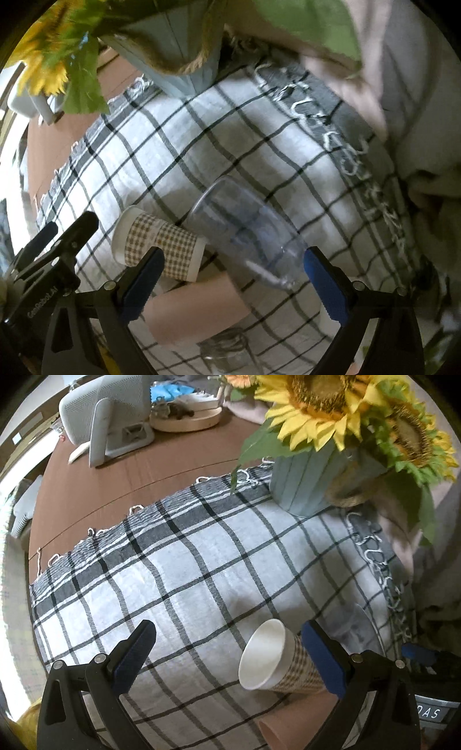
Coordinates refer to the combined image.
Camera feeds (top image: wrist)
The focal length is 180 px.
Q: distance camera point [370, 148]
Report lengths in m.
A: 0.178 meters
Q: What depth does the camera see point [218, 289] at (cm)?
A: 15.8 centimeters
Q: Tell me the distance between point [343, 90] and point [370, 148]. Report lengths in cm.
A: 8.9 centimeters
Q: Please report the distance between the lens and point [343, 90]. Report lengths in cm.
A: 17.8 centimeters
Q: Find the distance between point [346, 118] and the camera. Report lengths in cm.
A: 18.4 centimeters
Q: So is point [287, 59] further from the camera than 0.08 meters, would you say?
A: yes
